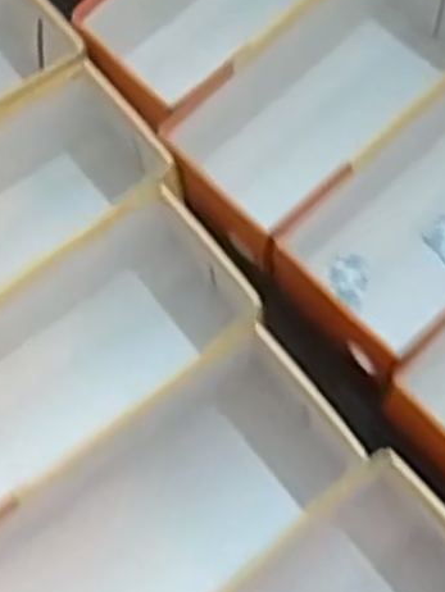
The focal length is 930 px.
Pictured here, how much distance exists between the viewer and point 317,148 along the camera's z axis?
2.645 feet

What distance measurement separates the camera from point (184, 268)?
0.74m

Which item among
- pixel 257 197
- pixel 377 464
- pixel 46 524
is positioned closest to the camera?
pixel 377 464

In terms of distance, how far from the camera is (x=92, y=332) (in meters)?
0.75

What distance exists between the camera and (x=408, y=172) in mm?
761

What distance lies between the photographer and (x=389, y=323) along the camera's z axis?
2.337 feet

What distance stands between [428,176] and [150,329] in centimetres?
26.2

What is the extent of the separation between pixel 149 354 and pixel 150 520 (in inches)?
5.15

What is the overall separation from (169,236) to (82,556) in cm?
24.7

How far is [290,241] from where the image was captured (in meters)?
0.75

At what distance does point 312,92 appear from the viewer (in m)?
0.80

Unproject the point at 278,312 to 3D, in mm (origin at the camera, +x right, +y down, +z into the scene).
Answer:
(43, 12, 703)

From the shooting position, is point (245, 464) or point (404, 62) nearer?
point (245, 464)

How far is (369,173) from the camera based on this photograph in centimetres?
76.5

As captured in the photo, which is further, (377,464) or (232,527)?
(232,527)

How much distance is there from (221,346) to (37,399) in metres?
0.17

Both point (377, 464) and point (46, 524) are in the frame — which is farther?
point (46, 524)

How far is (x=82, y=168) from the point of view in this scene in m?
0.80

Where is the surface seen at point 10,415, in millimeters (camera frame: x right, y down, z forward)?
(-163, 92, 733)

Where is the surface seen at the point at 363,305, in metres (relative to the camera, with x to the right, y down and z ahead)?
(0.110, 0.007, 0.723)

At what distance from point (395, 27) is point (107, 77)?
27.2cm

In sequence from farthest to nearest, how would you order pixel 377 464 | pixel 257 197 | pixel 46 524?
pixel 257 197
pixel 46 524
pixel 377 464

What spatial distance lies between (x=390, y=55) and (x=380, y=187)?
0.13 meters
